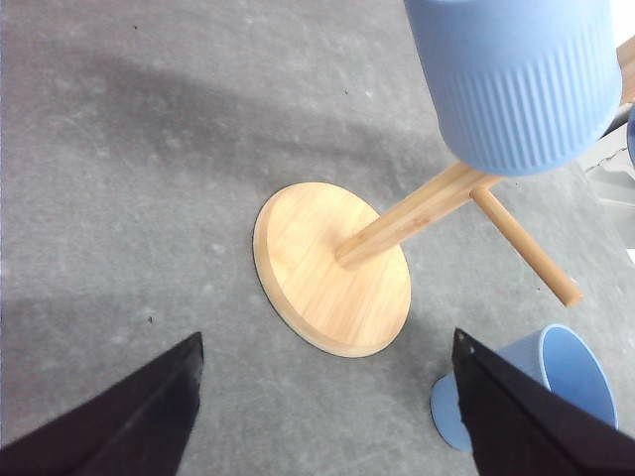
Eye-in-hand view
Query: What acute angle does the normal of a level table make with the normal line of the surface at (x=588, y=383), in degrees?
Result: 74°
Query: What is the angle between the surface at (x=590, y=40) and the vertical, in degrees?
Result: 34°
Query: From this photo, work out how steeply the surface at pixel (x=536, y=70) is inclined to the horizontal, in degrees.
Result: 80°
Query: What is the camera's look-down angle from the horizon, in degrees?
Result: 45°
